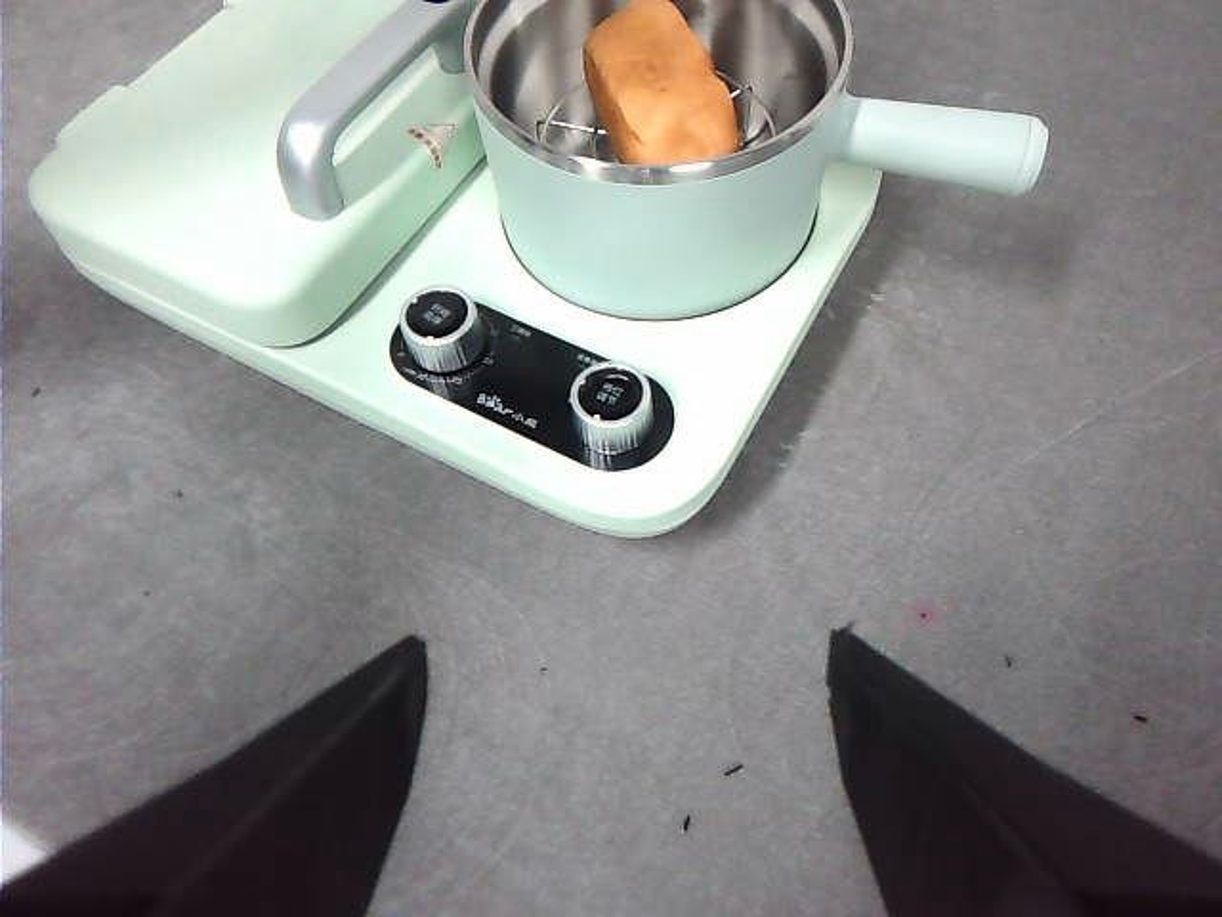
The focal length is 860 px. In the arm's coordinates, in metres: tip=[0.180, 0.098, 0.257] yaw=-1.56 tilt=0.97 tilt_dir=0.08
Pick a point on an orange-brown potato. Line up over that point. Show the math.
Orange-brown potato: at (659, 86)
Where the gripper would land: (682, 894)
Offset right in the picture ~ 0.002 m
Offset up in the picture ~ 0.272 m
Picture right, in the arm's axes = (cos(yaw), sin(yaw)) = (cos(-1.56), sin(-1.56)) = (0.011, -1.000)
Picture up, in the arm's axes = (-sin(yaw), cos(yaw)) = (1.000, 0.011)
Move = offset right * picture right + offset up * picture up = 0.002 * (0.011, -1.000) + 0.272 * (1.000, 0.011) = (0.272, 0.001) m
Target = tip + move = (0.180, 0.098) + (0.272, 0.001) = (0.452, 0.099) m
Distance to move = sqrt(0.272**2 + 0.001**2) = 0.272 m
Lined up before moving (within 0.02 m)? 0.272 >= 0.02, so no
